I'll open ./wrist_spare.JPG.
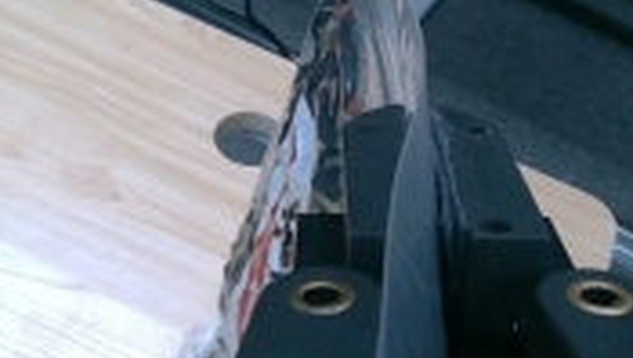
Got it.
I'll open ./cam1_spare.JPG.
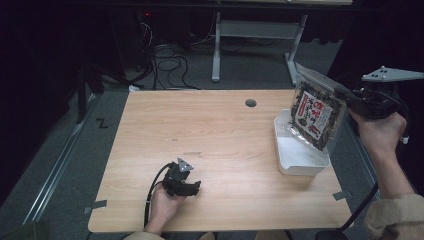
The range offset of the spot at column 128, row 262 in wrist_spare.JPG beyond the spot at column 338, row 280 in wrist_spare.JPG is 38.4 cm.
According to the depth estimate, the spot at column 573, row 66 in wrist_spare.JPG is 162.0 cm from the camera.
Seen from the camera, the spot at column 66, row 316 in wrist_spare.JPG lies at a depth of 43.2 cm.
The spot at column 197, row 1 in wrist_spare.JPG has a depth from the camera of 154.9 cm.
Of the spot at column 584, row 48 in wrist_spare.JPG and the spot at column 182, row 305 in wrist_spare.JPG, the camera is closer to the spot at column 182, row 305 in wrist_spare.JPG.
